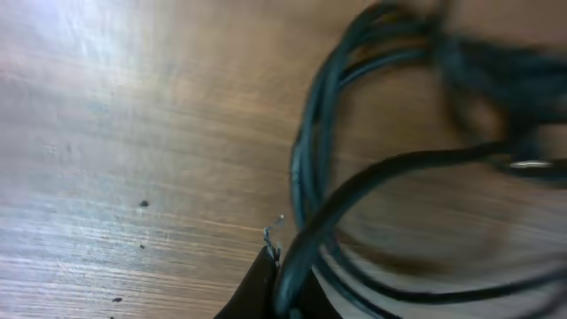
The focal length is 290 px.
Which one is closer up, the point at 273,299 or the point at 310,122?
Answer: the point at 273,299
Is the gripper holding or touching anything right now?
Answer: It looks to have a strand of dark cable at its fingertips, though the blur makes the grip hard to confirm.
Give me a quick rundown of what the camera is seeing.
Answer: A dark cable lies in loose loops over a brown, wood-look surface with a few dark specks on it. One strand comes very close to the camera at the bottom, by the dark gripper tips. Much of the view is blurry, especially on the right.
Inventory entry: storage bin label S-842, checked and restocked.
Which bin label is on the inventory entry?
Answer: The bin label is S-842.
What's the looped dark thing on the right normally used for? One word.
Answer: Connecting
Taking depth into account, what's the distance between the point at 366,18 and the point located at 532,165?
Answer: approx. 11.9cm
